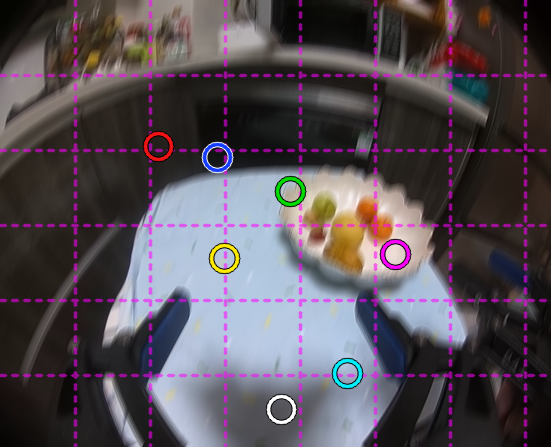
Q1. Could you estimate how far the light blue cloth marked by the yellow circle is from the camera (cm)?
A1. about 34.4 cm

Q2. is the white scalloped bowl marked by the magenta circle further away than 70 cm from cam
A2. no

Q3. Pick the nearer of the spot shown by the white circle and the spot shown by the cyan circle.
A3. the spot shown by the white circle

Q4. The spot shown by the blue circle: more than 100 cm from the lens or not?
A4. no

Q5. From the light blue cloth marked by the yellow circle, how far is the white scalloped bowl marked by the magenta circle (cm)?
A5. about 30.6 cm

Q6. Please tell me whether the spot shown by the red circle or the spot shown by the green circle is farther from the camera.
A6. the spot shown by the red circle

